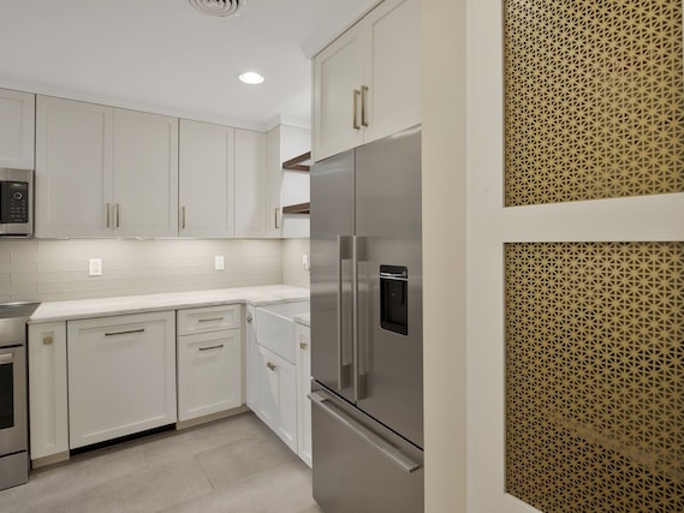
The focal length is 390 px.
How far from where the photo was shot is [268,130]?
10.9 ft

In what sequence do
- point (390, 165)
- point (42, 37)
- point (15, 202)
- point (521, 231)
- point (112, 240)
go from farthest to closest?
point (112, 240)
point (15, 202)
point (42, 37)
point (390, 165)
point (521, 231)

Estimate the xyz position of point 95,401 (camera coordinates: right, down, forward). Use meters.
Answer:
(-1.54, 0.91, 2.45)

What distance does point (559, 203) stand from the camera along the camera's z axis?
0.67 meters

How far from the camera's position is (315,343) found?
189 centimetres

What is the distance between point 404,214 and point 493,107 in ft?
1.93

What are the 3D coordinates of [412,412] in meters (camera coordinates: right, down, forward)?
(0.24, 0.52, 1.30)

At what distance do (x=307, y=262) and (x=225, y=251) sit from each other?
2.50 feet

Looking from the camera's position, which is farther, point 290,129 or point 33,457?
point 290,129

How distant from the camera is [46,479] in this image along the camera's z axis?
221 cm

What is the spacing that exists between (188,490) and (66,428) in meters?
0.90

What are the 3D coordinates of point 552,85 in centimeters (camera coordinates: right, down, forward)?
(37, -30, 69)

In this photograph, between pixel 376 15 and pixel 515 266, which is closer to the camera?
pixel 515 266

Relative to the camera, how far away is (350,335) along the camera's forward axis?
5.23 ft

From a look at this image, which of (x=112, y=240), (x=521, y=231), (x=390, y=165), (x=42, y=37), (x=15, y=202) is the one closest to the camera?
(x=521, y=231)

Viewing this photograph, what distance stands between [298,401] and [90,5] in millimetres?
2133

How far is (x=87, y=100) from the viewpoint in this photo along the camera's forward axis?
263cm

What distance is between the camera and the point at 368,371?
4.91ft

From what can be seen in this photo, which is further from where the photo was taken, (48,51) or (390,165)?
(48,51)

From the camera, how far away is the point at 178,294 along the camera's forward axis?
3154mm

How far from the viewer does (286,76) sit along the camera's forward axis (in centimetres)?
240

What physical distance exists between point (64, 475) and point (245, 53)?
259cm

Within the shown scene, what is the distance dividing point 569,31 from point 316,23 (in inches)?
57.1
